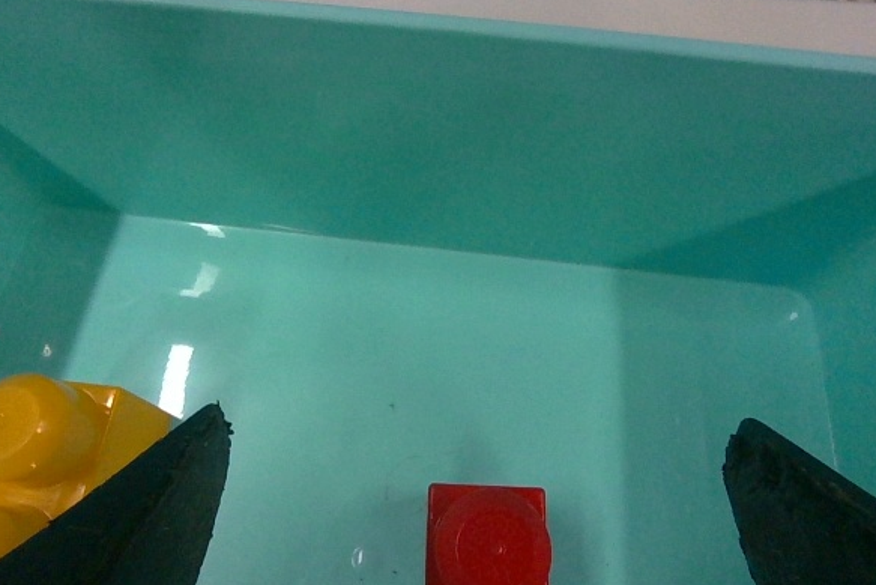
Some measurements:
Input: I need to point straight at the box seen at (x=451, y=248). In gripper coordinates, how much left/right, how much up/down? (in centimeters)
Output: To line the gripper up with the box seen at (x=451, y=248) in its own frame, it should move 0.1 cm right and 3.0 cm down.
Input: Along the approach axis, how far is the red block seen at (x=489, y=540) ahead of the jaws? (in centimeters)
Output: Projected onto the approach axis, the distance from the fingertips to the red block seen at (x=489, y=540) comes to 1.5 cm.
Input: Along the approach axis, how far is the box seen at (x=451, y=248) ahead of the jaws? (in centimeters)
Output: Projected onto the approach axis, the distance from the fingertips to the box seen at (x=451, y=248) comes to 13.3 cm.
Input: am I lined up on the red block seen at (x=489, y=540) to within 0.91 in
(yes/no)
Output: No
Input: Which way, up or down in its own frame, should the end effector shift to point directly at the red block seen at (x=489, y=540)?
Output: In the tool frame, the vertical direction toward the red block seen at (x=489, y=540) is down.
